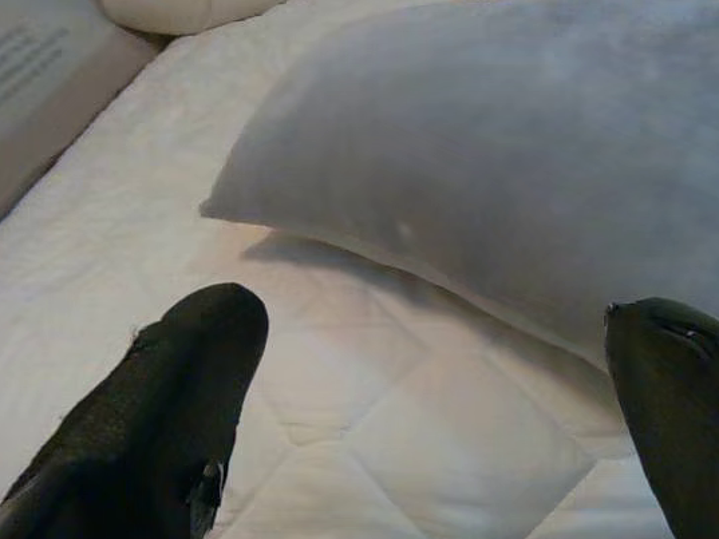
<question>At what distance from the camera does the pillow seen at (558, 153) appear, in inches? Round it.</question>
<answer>10 in.</answer>
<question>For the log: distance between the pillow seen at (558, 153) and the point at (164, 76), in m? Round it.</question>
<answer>0.99 m.</answer>
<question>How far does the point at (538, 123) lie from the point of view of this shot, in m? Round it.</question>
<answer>0.26 m.</answer>
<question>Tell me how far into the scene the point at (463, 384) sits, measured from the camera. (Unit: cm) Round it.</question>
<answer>34 cm.</answer>
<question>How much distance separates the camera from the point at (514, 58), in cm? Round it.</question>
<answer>28 cm.</answer>
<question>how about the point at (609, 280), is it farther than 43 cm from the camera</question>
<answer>No.</answer>
